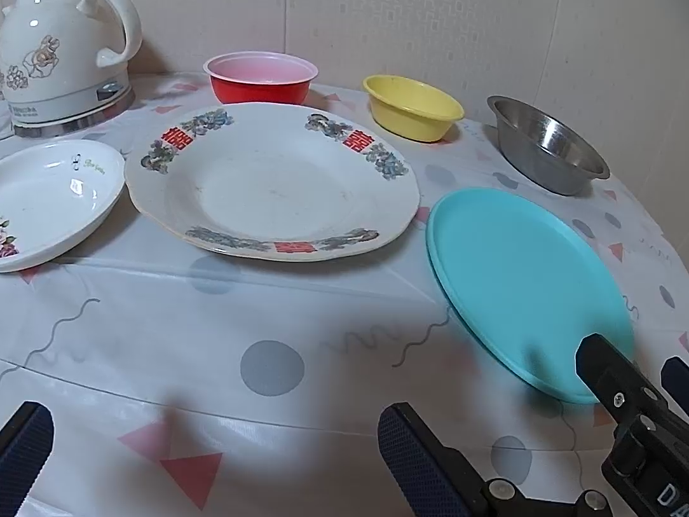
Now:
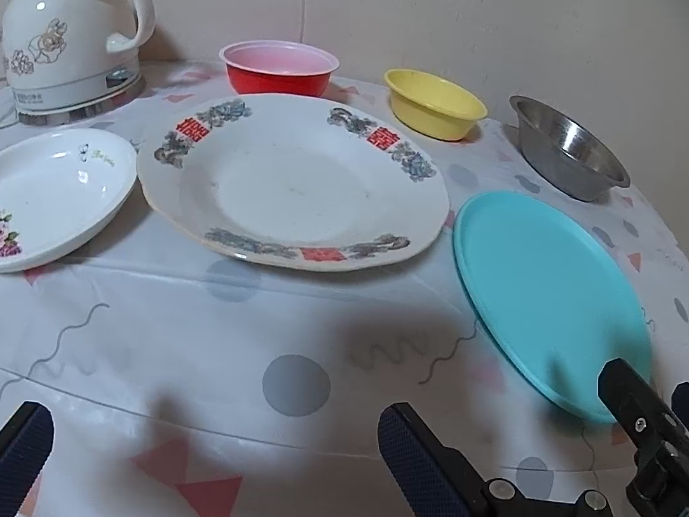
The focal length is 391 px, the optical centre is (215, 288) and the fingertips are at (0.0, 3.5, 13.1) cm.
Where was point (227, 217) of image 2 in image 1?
[208, 218]
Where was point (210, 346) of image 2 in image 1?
[192, 335]
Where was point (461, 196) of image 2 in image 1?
[436, 193]
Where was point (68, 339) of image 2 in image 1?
[61, 331]
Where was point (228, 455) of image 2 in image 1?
[210, 433]
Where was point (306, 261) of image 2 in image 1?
[278, 253]
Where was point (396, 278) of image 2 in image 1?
[369, 269]
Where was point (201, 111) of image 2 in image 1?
[186, 121]
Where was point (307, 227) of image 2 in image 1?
[284, 225]
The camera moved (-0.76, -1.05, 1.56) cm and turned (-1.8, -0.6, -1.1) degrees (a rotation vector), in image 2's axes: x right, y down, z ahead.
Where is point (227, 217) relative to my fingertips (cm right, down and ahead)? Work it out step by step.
Same point in image 1: (208, 218)
Lens distortion: small
Without the rotation = (208, 218) rotated by (1.8, 0.6, 1.1) degrees = (214, 205)
Parallax in x = 214 − 227 = -13 px
Pixels from centre = 214 − 215 = -1 px
Depth = (focal length × move right − pixels from centre × move ahead) / parallax = (391 × (-0.76) − (-1) × 1.56) / (-13) = (-297.16 − (-1.56)) / (-13) = -295.6 / (-13) = 22.7 cm
Right of the camera = (x − centre x) × depth / focal length = (227 − 215) × 22.7 / 391 = 0.7 cm
Down from the camera = (y − centre y) × depth / focal length = (217 − 288) × 22.7 / 391 = -4.1 cm
From the fingertips = (right, down, depth) − fingertips = (0.7, -4.1, 22.7) − (0.0, 3.5, 13.1) = (0.7, -7.6, 9.6) cm
Would closing now pinch that exact spot? no
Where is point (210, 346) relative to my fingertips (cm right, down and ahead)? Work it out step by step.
Same point in image 1: (192, 335)
Lens distortion: small
Without the rotation = (192, 335) rotated by (1.8, 0.6, 1.1) degrees = (195, 322)
Parallax in y = 322 − 346 = -24 px
Pixels from centre = 322 − 288 = 34 px
Depth = (focal length × move down − pixels from centre × move ahead) / parallax = (391 × (-1.05) − 34 × 1.56) / (-24) = (-410.55 − 53.04) / (-24) = -463.59 / (-24) = 19.3 cm
Right of the camera = (x − centre x) × depth / focal length = (210 − 215) × 19.3 / 391 = -0.2 cm
Down from the camera = (y − centre y) × depth / focal length = (346 − 288) × 19.3 / 391 = 2.9 cm
From the fingertips = (right, down, depth) − fingertips = (-0.2, 2.9, 19.3) − (0.0, 3.5, 13.1) = (-0.2, -0.6, 6.2) cm
Would closing now pinch that exact spot? no
